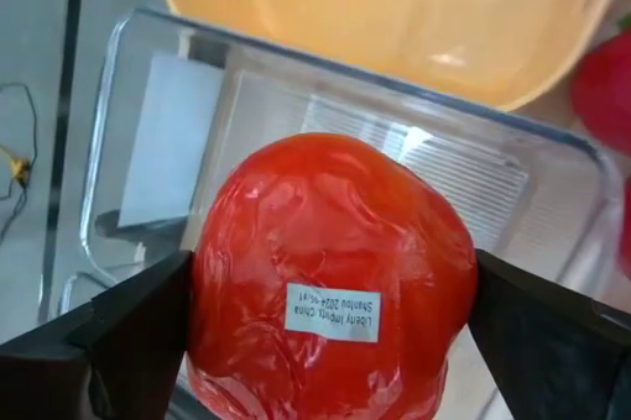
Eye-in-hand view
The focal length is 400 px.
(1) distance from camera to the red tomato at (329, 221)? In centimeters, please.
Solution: It's 8 centimeters away.
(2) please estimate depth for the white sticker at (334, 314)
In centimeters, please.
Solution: It's 8 centimeters away.
